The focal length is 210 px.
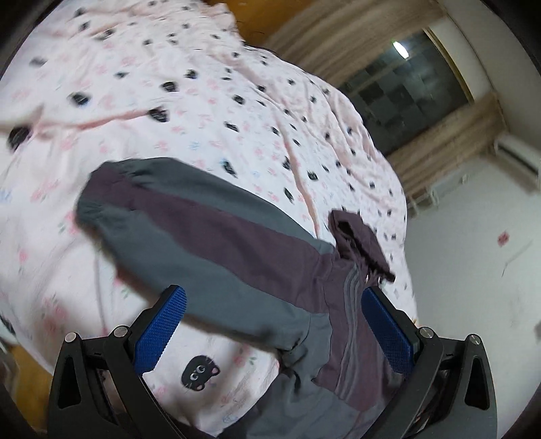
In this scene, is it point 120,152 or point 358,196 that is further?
point 358,196

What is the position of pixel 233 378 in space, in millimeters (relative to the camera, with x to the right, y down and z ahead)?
(-30, 119, 132)

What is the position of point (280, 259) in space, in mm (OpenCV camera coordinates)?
(9, 30, 198)

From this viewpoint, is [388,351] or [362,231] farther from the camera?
[362,231]

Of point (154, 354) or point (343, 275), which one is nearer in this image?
point (154, 354)

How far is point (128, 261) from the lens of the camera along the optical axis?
0.358 ft

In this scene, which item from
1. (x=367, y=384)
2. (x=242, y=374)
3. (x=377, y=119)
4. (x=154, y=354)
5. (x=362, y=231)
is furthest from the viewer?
(x=377, y=119)

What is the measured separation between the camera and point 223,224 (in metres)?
0.164

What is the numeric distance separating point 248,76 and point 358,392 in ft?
2.804

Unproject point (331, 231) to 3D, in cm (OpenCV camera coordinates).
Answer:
(11.9, 0.6, 40.4)

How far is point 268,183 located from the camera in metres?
0.317

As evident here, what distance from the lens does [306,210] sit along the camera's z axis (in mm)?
363

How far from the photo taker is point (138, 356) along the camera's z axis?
57mm

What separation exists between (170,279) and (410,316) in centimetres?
81.0

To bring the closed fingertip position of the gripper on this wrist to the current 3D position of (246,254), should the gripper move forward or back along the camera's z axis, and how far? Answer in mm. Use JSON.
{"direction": "forward", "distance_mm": 42}

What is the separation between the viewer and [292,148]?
19.22 inches

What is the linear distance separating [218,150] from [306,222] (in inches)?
7.00

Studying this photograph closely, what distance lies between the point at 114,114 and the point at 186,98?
0.507 ft

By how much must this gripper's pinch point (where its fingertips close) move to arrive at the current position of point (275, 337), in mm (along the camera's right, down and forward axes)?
(3, 54, 24)

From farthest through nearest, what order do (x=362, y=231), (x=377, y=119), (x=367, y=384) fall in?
(x=377, y=119)
(x=362, y=231)
(x=367, y=384)

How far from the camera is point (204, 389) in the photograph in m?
0.115

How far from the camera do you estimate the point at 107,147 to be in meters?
0.136

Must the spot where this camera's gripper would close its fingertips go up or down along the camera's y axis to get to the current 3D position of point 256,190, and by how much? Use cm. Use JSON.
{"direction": "up", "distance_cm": 8.8}

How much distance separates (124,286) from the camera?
0.356 ft

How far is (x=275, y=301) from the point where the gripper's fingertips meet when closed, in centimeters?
4.6

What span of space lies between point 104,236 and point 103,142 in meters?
0.102

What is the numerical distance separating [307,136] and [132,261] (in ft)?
2.216
